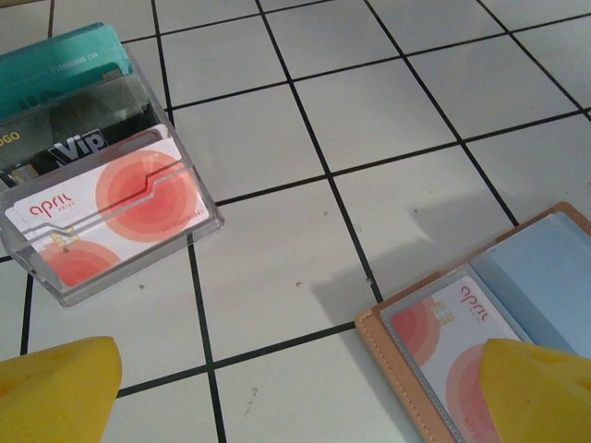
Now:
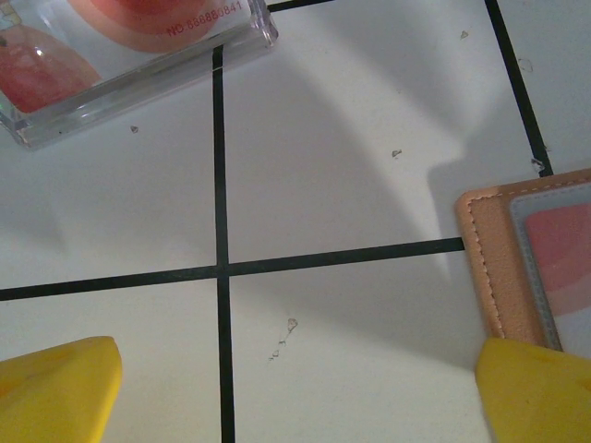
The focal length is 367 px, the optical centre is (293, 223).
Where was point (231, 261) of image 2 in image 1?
[214, 360]
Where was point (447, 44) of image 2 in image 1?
[317, 219]
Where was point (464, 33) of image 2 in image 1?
[325, 212]
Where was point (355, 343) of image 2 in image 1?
[291, 394]
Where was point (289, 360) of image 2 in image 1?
[256, 412]
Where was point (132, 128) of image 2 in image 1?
[140, 286]
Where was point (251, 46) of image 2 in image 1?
[209, 229]
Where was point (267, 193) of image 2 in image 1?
[230, 316]
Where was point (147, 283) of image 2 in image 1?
[163, 383]
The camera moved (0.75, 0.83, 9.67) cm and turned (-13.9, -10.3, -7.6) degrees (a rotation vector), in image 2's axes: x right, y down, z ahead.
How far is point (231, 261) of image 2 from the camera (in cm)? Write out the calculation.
In image 1: (214, 360)
Lens distortion: small
Corrected for the turn = (214, 360) rotated by (13.9, 10.3, 7.6) degrees = (273, 257)
Shift in x = 273 − 231 = 42 px
Pixels from centre = 273 − 293 = -20 px
Depth = (focal length × move right − pixels from centre × move ahead) ÷ shift = (367 × 0.75 − (-20) × 9.67) ÷ 42 = (275.25 − (-193.4)) ÷ 42 = 468.65 ÷ 42 = 11.2 cm
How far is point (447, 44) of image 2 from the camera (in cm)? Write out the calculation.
In image 1: (317, 219)
Lens distortion: small
Corrected for the turn = (317, 219) rotated by (13.9, 10.3, 7.6) degrees = (393, 135)
Shift in y = 135 − 44 = 91 px
Pixels from centre = 135 − 223 = -88 px
Depth = (focal length × move down − pixels from centre × move ahead) ÷ shift = (367 × 0.83 − (-88) × 9.67) ÷ 91 = (304.61 − (-850.96)) ÷ 91 = 1155.57 ÷ 91 = 12.7 cm
